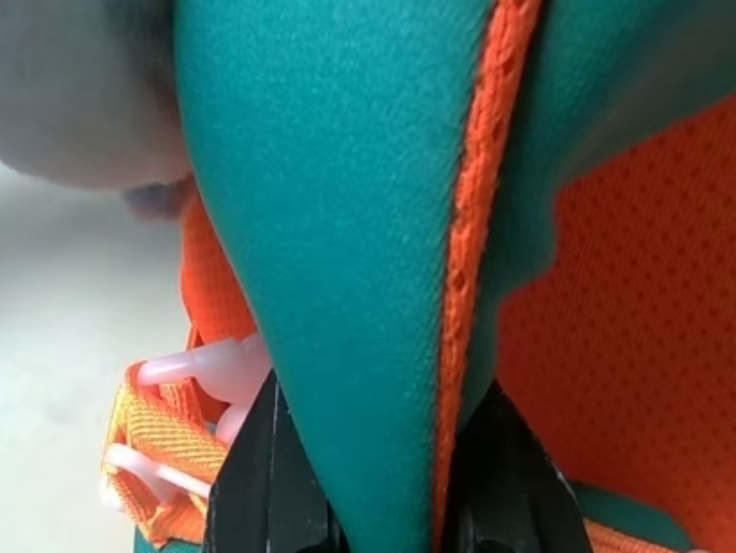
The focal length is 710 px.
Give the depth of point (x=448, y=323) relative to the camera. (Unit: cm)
roughly 6.7 cm
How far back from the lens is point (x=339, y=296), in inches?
roughly 2.8 in
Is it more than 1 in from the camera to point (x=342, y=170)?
yes
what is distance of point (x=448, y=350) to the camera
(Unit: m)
roughly 0.069 m
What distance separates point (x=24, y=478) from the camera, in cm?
roughly 25.0 cm
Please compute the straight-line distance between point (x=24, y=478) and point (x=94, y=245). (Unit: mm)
roughly 129 mm
